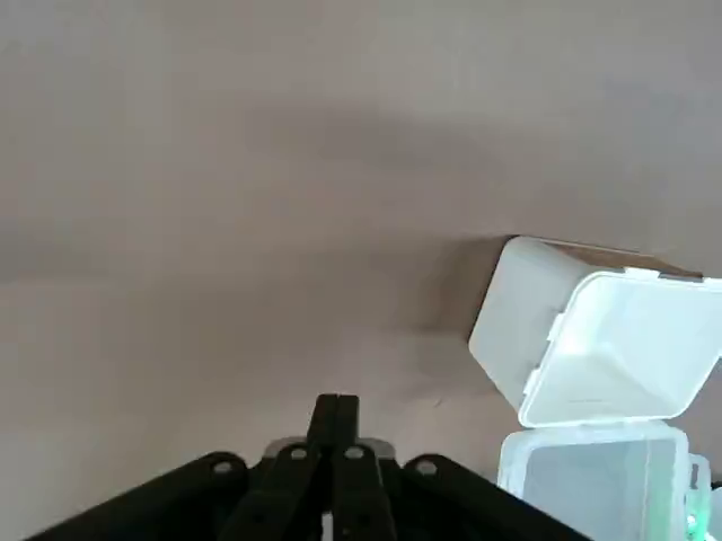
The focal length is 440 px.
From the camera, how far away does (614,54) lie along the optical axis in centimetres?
36.5

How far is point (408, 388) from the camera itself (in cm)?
45.8

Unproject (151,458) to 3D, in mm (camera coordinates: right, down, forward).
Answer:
(-193, 166, 397)

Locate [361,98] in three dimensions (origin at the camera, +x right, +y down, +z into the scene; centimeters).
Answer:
(-0.1, -13.0, 31.8)

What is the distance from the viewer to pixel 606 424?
1.356 feet

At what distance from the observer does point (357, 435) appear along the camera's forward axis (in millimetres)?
121

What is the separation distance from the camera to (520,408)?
362 mm

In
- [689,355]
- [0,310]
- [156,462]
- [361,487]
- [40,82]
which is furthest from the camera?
[689,355]

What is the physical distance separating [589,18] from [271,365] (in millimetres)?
391

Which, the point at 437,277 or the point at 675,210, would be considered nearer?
the point at 437,277

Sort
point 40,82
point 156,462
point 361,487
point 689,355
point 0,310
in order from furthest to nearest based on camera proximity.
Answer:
point 689,355 > point 156,462 > point 0,310 > point 40,82 > point 361,487

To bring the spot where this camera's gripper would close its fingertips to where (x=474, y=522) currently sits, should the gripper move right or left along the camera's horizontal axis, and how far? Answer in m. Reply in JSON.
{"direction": "right", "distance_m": 0.030}

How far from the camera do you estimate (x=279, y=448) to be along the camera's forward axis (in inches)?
4.40

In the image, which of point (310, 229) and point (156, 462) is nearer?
point (310, 229)

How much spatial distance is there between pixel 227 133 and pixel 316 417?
0.234 metres

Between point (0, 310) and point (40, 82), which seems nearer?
point (40, 82)

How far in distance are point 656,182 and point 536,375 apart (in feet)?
0.835

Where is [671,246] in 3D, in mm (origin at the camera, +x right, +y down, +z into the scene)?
(349, -34, 490)

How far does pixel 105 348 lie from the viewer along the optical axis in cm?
33.9

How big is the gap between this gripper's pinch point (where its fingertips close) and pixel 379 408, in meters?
0.315

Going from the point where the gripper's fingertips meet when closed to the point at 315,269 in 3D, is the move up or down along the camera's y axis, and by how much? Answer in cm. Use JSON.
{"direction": "up", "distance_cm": 5.6}

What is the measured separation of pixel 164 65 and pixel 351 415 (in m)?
0.254

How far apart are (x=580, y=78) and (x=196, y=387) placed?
0.420 metres

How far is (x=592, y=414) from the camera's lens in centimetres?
41.0

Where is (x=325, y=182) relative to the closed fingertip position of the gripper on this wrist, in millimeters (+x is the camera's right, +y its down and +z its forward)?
(-20, -123, 180)

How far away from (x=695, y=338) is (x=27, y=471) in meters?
0.633

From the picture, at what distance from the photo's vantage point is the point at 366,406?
0.451 meters
